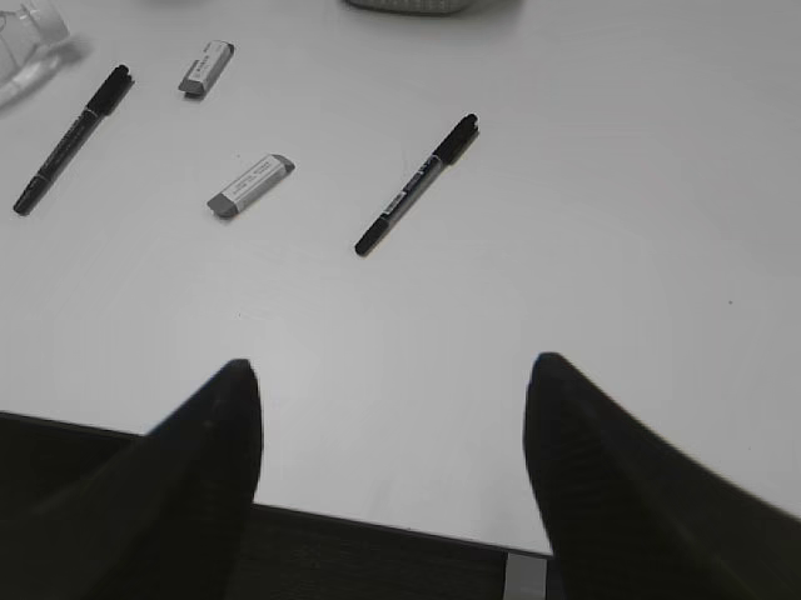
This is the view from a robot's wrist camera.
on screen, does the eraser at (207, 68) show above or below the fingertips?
In the picture, the eraser at (207, 68) is above the fingertips.

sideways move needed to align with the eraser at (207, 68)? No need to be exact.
Around 0.13 meters left.

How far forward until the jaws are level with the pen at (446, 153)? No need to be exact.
Estimated 0.32 meters.

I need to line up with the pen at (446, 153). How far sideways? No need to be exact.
Should be 0.04 meters right.

